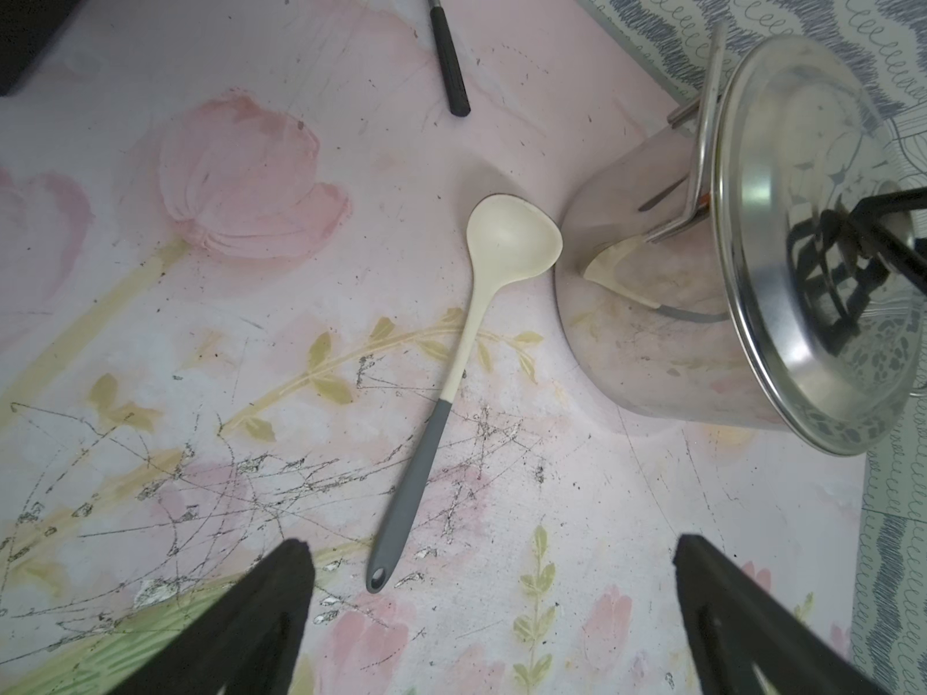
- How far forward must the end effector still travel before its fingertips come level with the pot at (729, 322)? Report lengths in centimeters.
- 13.7 centimeters.
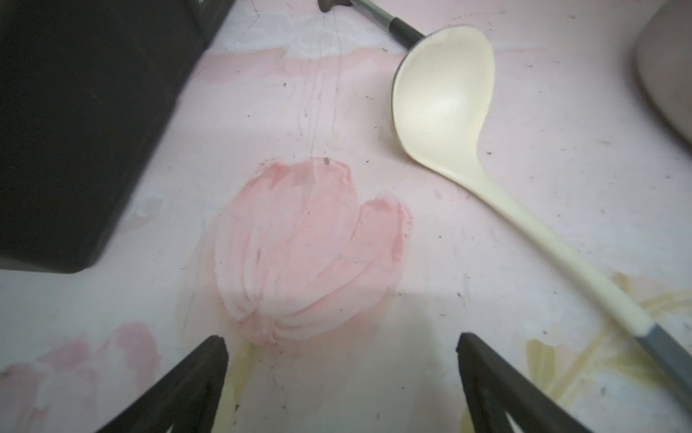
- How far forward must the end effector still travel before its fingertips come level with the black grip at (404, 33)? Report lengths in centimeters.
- 18.9 centimeters.
